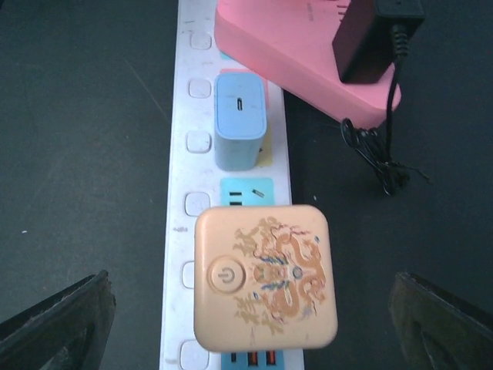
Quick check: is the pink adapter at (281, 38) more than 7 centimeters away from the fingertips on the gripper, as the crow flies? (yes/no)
Yes

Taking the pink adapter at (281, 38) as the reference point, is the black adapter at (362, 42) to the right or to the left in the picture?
Right

